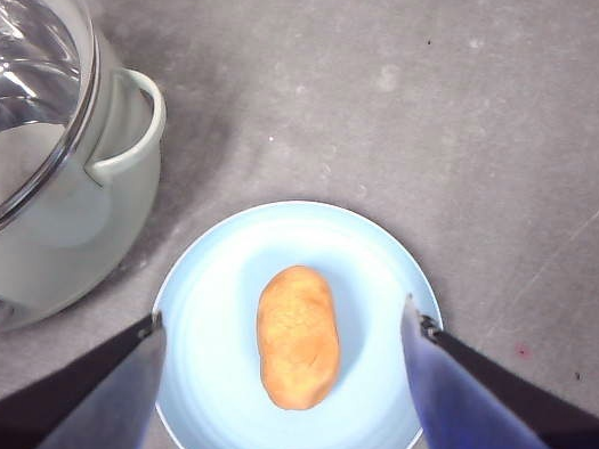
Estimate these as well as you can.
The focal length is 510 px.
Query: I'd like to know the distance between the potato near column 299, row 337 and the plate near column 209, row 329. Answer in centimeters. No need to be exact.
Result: 9 cm
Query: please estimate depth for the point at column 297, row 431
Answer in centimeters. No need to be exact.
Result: 34 cm
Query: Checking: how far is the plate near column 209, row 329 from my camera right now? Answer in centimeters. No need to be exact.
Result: 37 cm
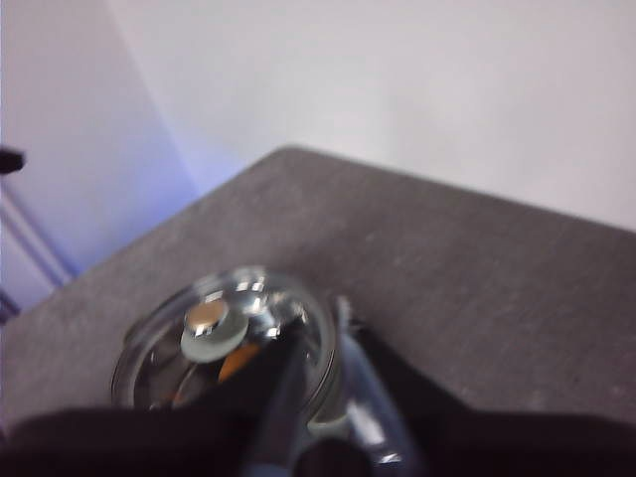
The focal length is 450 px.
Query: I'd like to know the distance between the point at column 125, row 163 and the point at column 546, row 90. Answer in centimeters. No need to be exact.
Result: 112 cm
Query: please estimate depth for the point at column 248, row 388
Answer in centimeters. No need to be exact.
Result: 9 cm
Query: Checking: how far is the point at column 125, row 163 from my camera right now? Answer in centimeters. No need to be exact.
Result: 131 cm
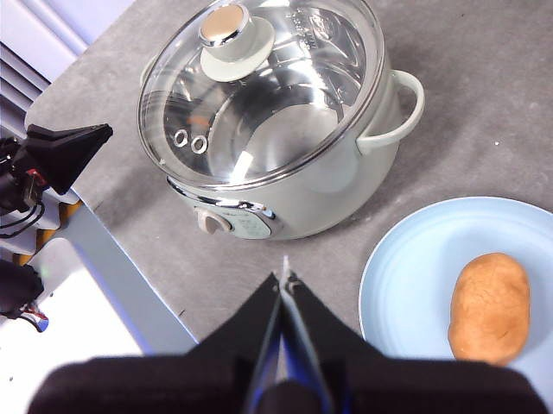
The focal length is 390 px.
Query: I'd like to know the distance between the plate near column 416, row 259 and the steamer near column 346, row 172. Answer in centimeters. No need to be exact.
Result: 11 cm
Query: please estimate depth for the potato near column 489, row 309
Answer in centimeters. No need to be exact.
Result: 28 cm
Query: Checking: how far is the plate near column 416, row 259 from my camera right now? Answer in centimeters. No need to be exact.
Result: 36 cm
